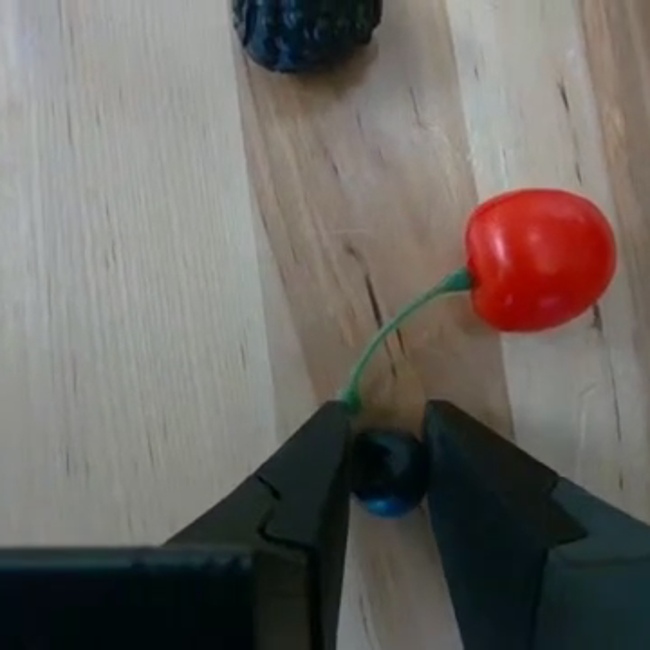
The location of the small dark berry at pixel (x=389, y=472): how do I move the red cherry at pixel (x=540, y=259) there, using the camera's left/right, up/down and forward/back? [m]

Left by 0.02 meters, down by 0.04 meters, forward by 0.01 meters

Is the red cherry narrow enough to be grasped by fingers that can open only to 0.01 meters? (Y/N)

N

